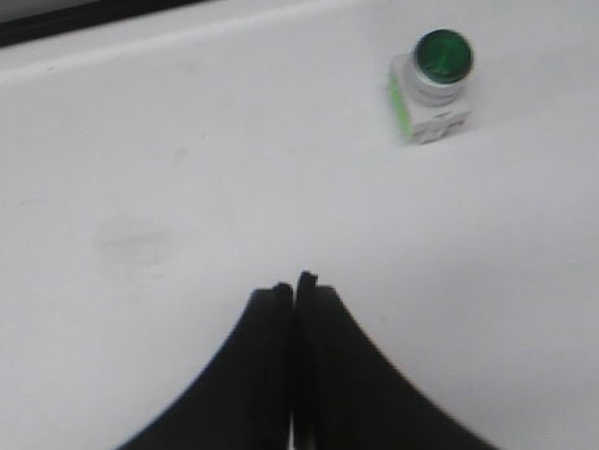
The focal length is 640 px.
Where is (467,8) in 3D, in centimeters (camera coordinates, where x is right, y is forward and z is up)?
(9.7, 36.5, 12.5)

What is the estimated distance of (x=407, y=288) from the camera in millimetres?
334

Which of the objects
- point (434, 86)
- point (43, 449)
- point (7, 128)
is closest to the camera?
point (434, 86)

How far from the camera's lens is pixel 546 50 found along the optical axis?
14.23 inches

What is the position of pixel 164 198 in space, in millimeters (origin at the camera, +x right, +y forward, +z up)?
(-72, 339, 14)

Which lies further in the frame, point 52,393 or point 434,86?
point 52,393

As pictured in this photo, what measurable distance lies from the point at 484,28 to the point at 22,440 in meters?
0.324

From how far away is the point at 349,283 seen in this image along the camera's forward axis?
1.096ft

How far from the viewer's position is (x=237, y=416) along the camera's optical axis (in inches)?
3.04

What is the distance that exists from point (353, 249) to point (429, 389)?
78 mm

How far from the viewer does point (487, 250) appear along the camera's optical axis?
0.339 m

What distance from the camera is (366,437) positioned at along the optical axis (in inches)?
2.80

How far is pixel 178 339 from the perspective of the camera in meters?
0.326

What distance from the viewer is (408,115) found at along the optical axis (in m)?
0.306

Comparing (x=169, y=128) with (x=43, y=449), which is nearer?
(x=43, y=449)

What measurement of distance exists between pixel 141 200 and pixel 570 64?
0.819ft

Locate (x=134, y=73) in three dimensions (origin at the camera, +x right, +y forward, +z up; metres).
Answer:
(-0.092, 0.352, 0.084)

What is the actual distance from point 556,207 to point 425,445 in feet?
0.992

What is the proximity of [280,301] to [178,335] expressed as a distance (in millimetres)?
219

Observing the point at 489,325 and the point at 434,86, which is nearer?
the point at 434,86

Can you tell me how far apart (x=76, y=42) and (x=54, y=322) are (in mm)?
154

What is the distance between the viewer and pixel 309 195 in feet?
1.123

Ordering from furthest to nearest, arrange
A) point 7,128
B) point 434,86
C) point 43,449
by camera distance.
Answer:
point 7,128 → point 43,449 → point 434,86
